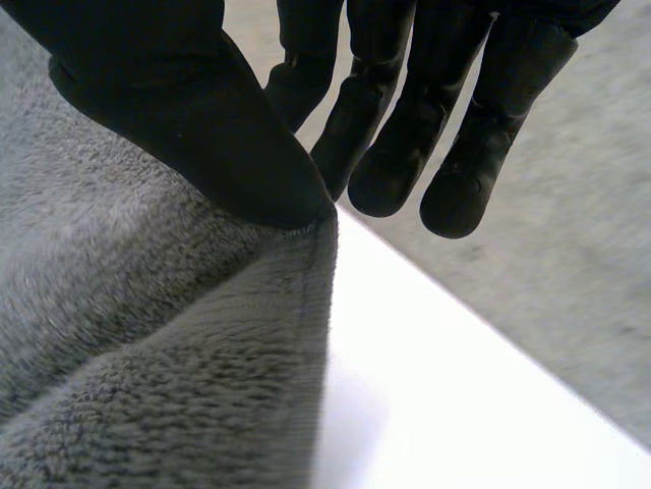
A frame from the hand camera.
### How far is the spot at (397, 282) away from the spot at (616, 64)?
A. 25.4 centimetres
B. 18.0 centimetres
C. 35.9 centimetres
C. 35.9 centimetres

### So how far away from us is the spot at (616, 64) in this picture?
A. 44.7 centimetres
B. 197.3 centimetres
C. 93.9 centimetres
A. 44.7 centimetres

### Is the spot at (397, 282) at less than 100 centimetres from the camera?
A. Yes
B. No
A. Yes

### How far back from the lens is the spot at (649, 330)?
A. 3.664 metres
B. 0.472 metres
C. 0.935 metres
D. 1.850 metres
B. 0.472 metres

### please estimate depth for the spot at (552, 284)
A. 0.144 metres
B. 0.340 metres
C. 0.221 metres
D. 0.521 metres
D. 0.521 metres

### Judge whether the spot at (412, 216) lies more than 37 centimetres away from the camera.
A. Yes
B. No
A. Yes

